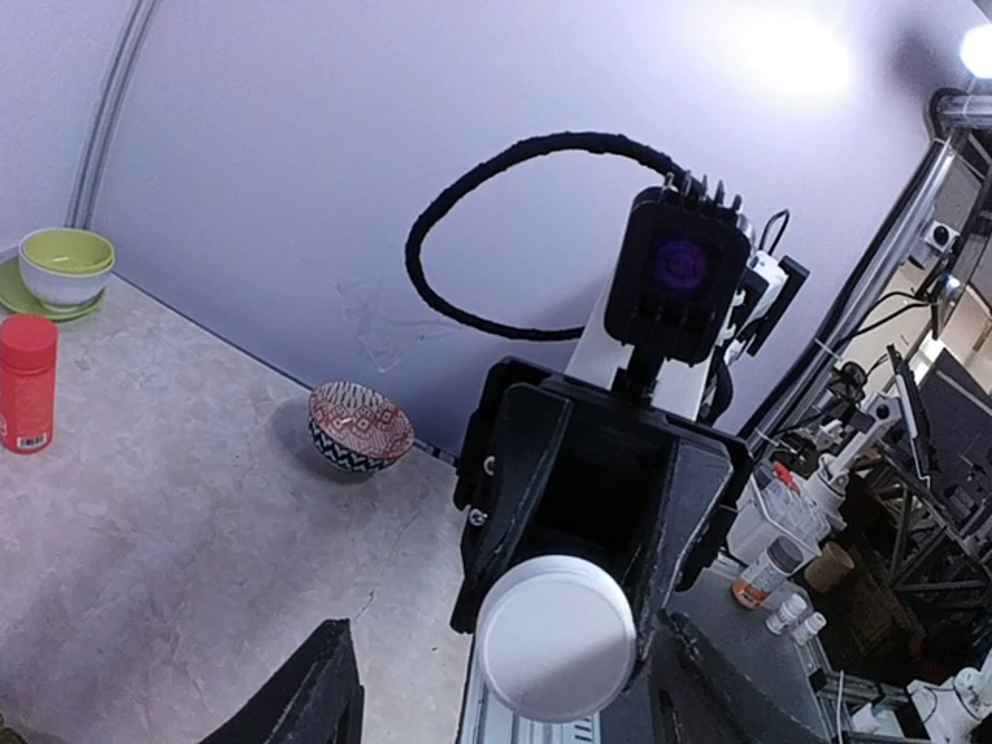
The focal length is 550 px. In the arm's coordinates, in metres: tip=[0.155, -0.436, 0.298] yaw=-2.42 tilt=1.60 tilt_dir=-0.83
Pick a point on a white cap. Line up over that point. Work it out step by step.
White cap: pixel (555, 634)
Spot straight below the gripper: (504, 643)
Error right in the picture ≈ 0.005 m
Error up in the picture ≈ -0.003 m
Picture right, in the arm's axes = (cos(yaw), sin(yaw)) = (cos(-2.42), sin(-2.42)) = (-0.751, -0.661)
Picture up, in the arm's axes = (-sin(yaw), cos(yaw)) = (0.661, -0.751)
Move = error right * picture right + error up * picture up = 0.005 * (-0.751, -0.661) + (-0.003) * (0.661, -0.751) = (-0.006, -0.001) m
New position = tip + move = (0.155, -0.436) + (-0.006, -0.001) = (0.149, -0.437) m
Length of the move = sqrt((-0.006)^2 + (-0.001)^2) = 0.006 m
Lined up already (within 0.02 m)? 0.006 < 0.02, so yes
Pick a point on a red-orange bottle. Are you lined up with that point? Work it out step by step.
Red-orange bottle: pixel (28, 337)
Spot straight below the gripper: (504, 643)
Error right in the picture ≈ -0.305 m
Error up in the picture ≈ 0.223 m
Picture right, in the arm's axes = (cos(yaw), sin(yaw)) = (cos(-2.42), sin(-2.42)) = (-0.751, -0.661)
Picture up, in the arm's axes = (-sin(yaw), cos(yaw)) = (0.661, -0.751)
Move = error right * picture right + error up * picture up = -0.305 * (-0.751, -0.661) + 0.223 * (0.661, -0.751) = (0.376, 0.034) m
New position = tip + move = (0.155, -0.436) + (0.376, 0.034) = (0.531, -0.402) m
Length of the move = sqrt(0.376^2 + 0.034^2) = 0.378 m
Lined up (within 0.02 m)? 0.378 >= 0.02, so no
